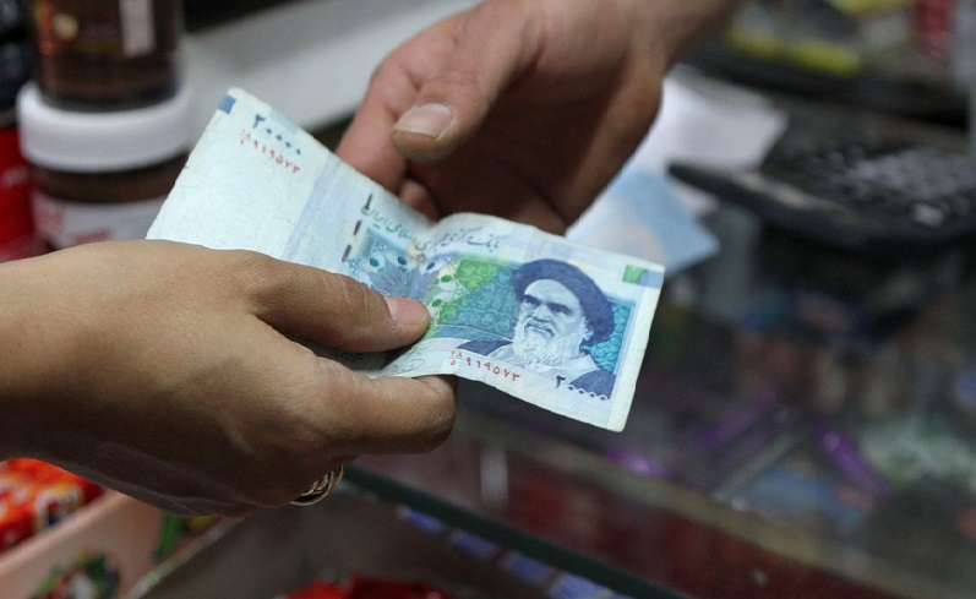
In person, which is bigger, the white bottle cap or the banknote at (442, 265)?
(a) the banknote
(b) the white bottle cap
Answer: a
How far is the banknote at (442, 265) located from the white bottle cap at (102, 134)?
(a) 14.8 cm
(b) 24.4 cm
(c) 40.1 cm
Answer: a
